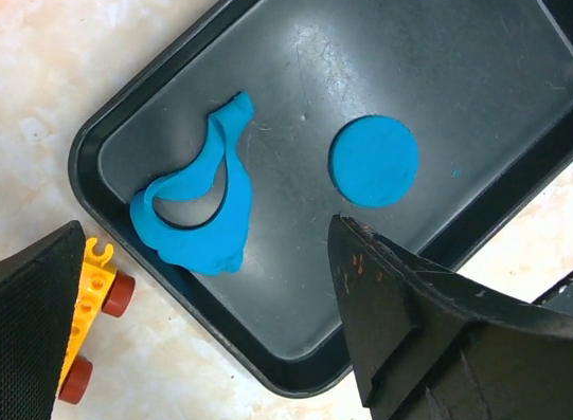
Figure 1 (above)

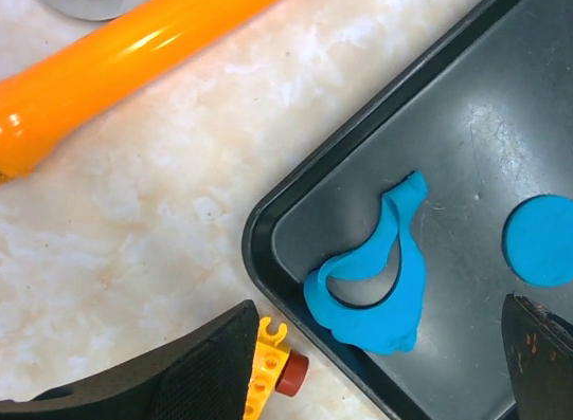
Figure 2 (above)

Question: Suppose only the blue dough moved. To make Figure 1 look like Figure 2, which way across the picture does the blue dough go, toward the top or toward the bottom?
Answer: toward the bottom

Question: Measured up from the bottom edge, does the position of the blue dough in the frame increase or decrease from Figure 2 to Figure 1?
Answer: increase

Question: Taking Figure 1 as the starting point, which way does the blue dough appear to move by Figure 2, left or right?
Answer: right

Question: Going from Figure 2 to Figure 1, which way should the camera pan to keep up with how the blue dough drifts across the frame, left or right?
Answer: left

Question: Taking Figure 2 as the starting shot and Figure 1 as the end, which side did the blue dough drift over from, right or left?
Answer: right

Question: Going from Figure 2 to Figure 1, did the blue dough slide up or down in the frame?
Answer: up

